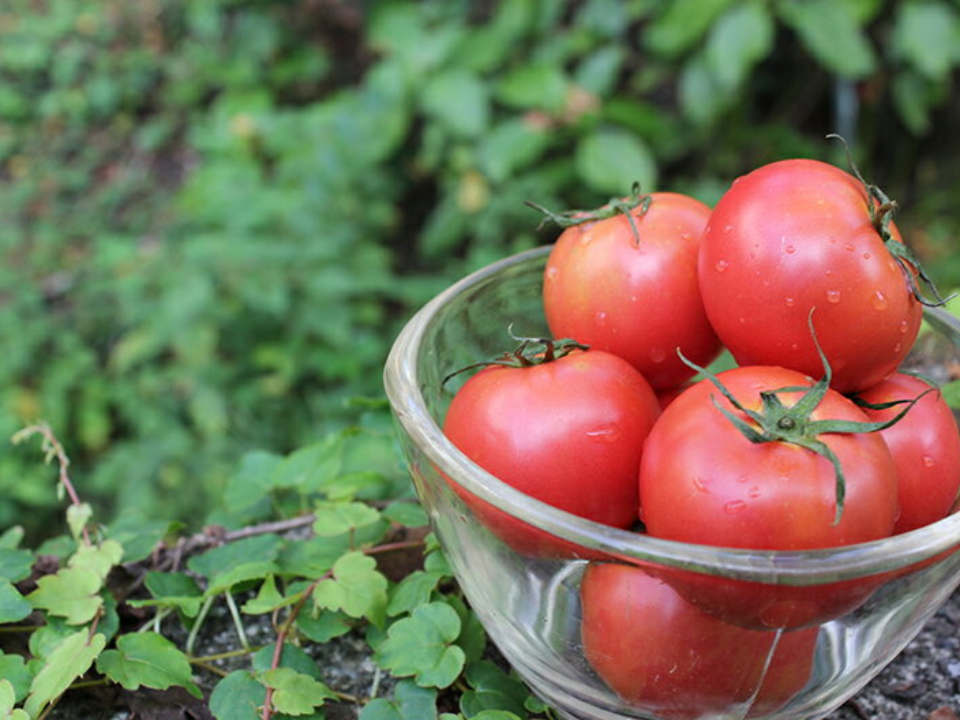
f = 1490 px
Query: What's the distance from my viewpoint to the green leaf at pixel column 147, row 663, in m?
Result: 0.512m.
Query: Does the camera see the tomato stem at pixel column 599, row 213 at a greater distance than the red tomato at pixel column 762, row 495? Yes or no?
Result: Yes.
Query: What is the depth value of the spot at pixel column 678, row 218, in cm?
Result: 52.1cm.
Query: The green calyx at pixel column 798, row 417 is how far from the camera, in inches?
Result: 17.0in.
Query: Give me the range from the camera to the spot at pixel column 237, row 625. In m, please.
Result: 0.558m.
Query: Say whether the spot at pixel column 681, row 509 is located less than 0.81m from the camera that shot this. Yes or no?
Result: Yes.
